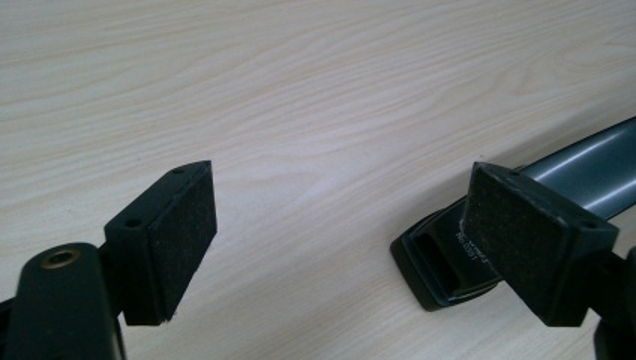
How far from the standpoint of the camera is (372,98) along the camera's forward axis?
25.9 cm

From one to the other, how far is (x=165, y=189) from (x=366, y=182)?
155 millimetres

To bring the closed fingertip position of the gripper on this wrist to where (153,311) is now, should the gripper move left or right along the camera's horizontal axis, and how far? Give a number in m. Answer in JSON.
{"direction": "left", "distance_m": 0.047}

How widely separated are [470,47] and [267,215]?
254 mm

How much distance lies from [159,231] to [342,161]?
16.6 centimetres

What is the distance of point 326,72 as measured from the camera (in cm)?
26.6

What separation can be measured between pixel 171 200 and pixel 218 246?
115 mm

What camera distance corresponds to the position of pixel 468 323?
18.6 cm

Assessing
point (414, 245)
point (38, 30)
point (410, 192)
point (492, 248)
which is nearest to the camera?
point (492, 248)

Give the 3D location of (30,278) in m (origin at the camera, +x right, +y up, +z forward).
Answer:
(-0.055, -0.019, 0.062)

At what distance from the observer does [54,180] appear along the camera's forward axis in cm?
19.3

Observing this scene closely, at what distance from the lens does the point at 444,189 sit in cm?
22.7

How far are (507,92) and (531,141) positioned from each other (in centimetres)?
5.3

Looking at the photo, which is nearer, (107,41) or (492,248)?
(492,248)

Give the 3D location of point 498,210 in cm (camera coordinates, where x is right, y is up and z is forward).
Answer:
(4.9, -0.8, 8.9)

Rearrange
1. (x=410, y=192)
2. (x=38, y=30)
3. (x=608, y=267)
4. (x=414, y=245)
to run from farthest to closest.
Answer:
1. (x=38, y=30)
2. (x=410, y=192)
3. (x=414, y=245)
4. (x=608, y=267)

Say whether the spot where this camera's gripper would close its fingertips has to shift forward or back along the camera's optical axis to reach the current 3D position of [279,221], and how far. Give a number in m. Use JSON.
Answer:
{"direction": "forward", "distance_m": 0.089}

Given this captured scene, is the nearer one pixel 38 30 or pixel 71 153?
pixel 71 153

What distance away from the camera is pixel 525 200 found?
0.08 meters

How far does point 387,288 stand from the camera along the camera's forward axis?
18.9 cm

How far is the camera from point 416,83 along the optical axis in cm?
27.4

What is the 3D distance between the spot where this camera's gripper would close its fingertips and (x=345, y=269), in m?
0.09

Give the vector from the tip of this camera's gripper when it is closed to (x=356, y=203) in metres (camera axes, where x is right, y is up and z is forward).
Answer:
(0.015, -0.013, 0.101)

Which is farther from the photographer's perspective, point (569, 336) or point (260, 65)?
point (260, 65)

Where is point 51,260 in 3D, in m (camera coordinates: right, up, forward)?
(-0.055, -0.017, 0.067)

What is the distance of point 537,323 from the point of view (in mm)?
191

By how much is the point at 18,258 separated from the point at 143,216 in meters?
0.16
